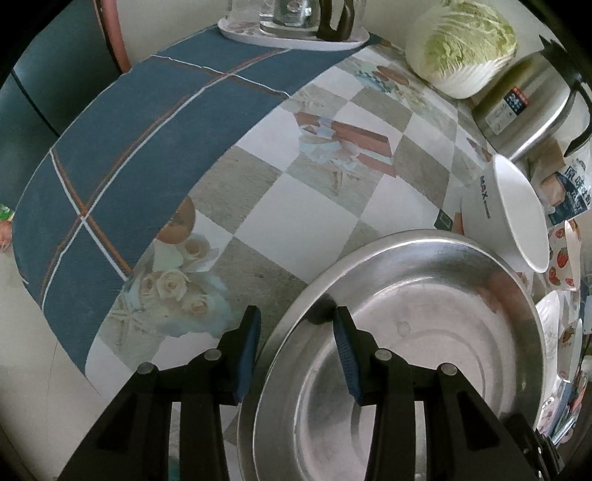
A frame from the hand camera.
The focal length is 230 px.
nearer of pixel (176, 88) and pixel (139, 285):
Pixel (139, 285)
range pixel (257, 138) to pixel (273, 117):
31 millimetres
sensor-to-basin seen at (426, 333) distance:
129 millimetres
